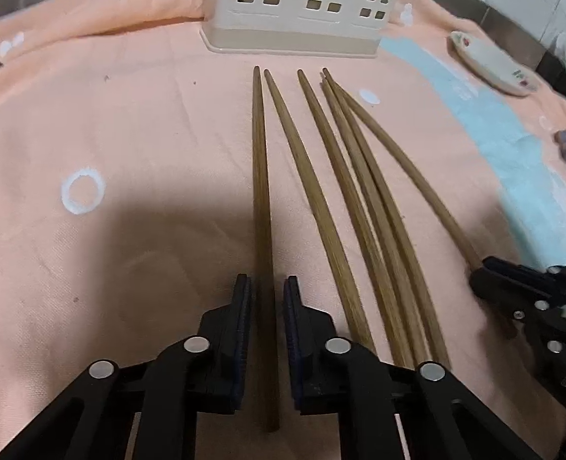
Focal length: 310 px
Measured from the camera, the point at [401, 361] is 12 cm away.
The photo places the point at [381, 26] at a depth of 27 cm.
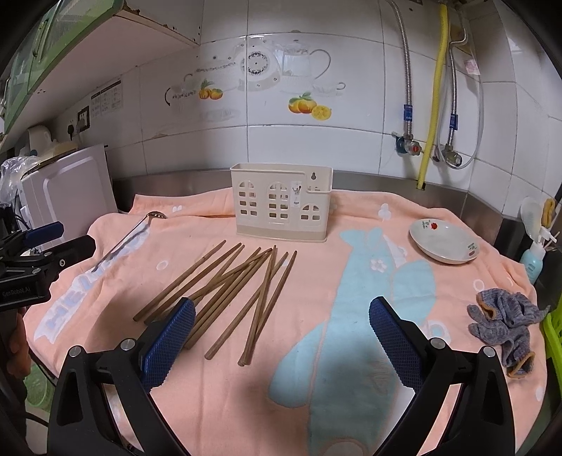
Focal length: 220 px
Measured from the camera, the point at [238, 179] is 40 cm away.
The photo places the point at [416, 271] at a depth of 34 cm.
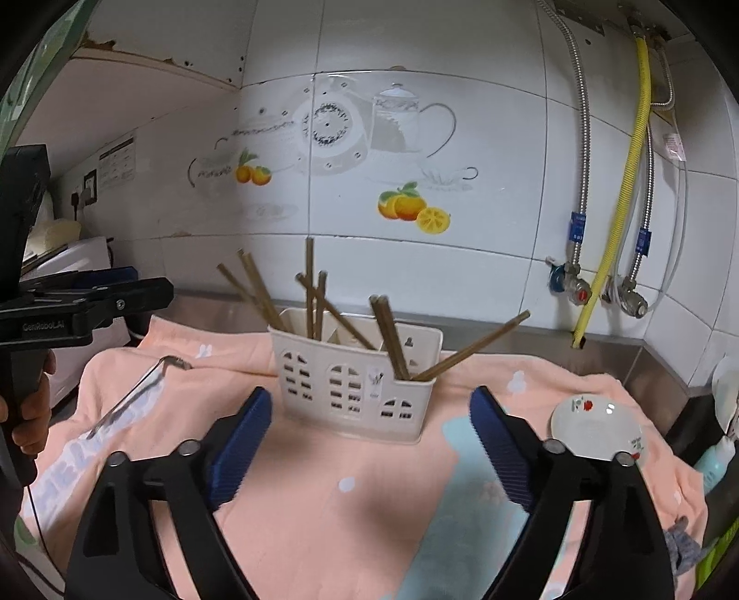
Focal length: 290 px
Measured from the camera, the point at [428, 221] is 37 cm away.
The photo places the point at [191, 268] at a depth of 46 cm.
